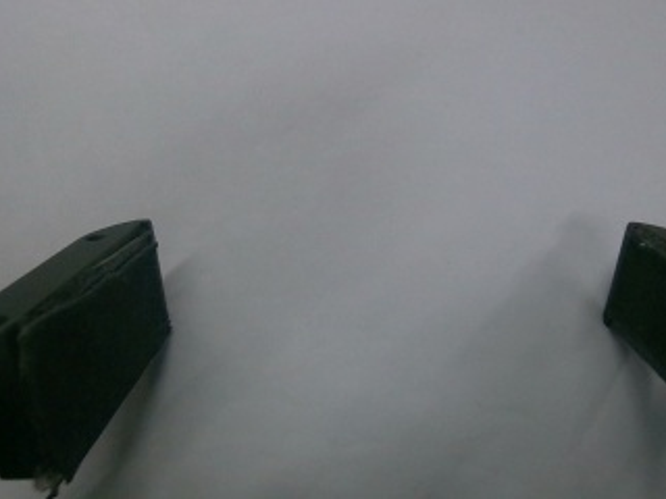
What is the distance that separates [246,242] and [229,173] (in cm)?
2.1

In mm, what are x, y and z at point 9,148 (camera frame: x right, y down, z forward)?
(-91, -29, 132)

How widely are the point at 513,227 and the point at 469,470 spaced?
63 millimetres

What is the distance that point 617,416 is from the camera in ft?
0.354

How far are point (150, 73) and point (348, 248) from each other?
0.267 feet

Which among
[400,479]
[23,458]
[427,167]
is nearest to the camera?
[23,458]

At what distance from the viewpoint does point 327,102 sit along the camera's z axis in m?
0.135

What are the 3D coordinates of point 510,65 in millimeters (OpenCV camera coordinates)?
(56, -58, 138)

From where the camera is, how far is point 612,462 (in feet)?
0.346

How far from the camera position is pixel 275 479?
0.106 meters

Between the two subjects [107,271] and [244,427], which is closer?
[107,271]

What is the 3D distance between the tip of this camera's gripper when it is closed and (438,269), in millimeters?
15

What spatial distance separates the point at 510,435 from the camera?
4.23 inches

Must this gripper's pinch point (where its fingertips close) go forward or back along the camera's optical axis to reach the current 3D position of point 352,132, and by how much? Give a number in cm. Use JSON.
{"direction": "forward", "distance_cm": 2.1}

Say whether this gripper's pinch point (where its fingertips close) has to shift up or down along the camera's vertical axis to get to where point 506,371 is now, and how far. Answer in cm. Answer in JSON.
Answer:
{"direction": "down", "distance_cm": 2.9}

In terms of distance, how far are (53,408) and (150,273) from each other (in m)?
0.031

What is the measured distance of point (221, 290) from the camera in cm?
11.9

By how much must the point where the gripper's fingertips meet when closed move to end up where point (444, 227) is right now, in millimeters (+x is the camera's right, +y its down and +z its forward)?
(15, -8, 11)

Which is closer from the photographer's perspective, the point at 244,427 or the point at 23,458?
the point at 23,458

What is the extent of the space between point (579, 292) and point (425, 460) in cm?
5.9

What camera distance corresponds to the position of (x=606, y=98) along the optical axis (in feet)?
0.437

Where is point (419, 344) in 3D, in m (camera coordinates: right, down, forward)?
(0.022, 0.024, 0.113)

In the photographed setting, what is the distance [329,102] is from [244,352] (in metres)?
0.076

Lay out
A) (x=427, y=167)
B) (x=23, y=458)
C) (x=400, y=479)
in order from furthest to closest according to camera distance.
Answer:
(x=427, y=167), (x=400, y=479), (x=23, y=458)

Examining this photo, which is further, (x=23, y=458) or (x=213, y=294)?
(x=213, y=294)

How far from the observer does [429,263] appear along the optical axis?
11.9cm

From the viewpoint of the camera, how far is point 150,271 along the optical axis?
9.0 cm
